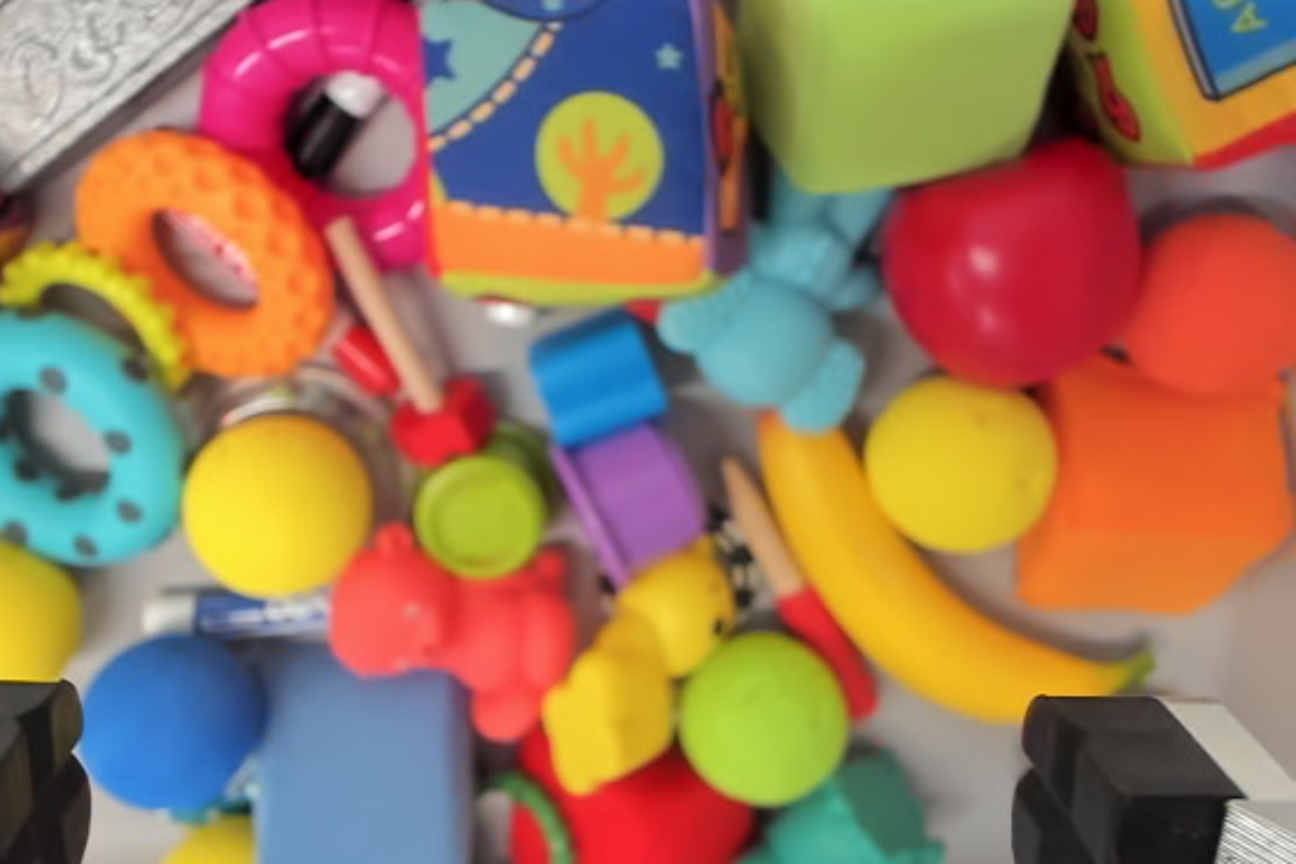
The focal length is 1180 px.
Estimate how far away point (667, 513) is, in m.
0.412
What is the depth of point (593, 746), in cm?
41.2
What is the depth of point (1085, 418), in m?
0.405
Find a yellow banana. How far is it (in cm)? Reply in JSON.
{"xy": [889, 581], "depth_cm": 42.4}
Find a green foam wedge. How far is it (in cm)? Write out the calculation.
Position in the image: (896, 15)
Edge pixels: (736, 9), (1045, 90)
Size in pixels = sqrt((1045 - 736)^2 + (90 - 9)^2) = 319 px
True size ≈ 9.3 cm
Distance from the camera = focal length * true size / size in pixels = 1180 * 9.3 / 319 = 34.4 cm
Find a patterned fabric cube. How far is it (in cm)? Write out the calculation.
Position in the image: (586, 138)
Edge pixels: (430, 149), (744, 136)
Size in pixels = sqrt((744 - 430)^2 + (149 - 136)^2) = 314 px
True size ≈ 9.1 cm
Distance from the camera = focal length * true size / size in pixels = 1180 * 9.1 / 314 = 34.2 cm
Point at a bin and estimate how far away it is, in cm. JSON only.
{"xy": [1203, 650], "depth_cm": 46.7}
